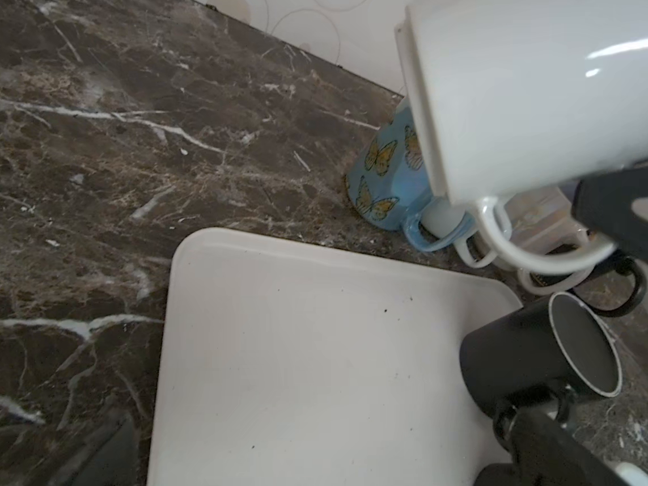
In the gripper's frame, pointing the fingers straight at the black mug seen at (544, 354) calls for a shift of 0.170 meters to the right and 0.129 meters down.
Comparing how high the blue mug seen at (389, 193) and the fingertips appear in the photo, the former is higher.
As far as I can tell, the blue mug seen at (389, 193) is 0.365 meters from the camera.
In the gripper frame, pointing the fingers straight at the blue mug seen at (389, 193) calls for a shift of 0.064 meters to the right and 0.055 meters down.
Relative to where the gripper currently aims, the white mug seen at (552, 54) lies 0.070 meters to the right and 0.078 meters up.
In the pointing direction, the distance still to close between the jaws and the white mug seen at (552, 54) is 0.061 meters.
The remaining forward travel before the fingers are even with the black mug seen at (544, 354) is 0.154 meters.
